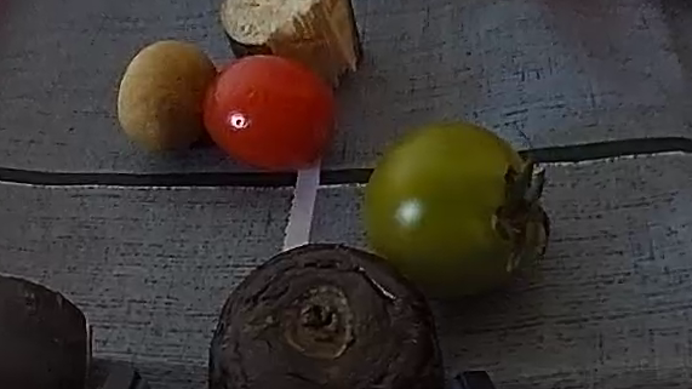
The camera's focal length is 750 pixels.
To set a cup at the far left of the pair in the image, next to which object should it go, the green tomato at column 450, row 207 or the dark round root?
the dark round root
Viewed from the camera, which direction does the green tomato at column 450, row 207 move if it trades places with the red tomato at column 268, row 110: left or right?
left
If I'm looking into the lens and want the small brown fruit at column 165, row 92 moved next to the dark round root, do I move it to my right or left?
left
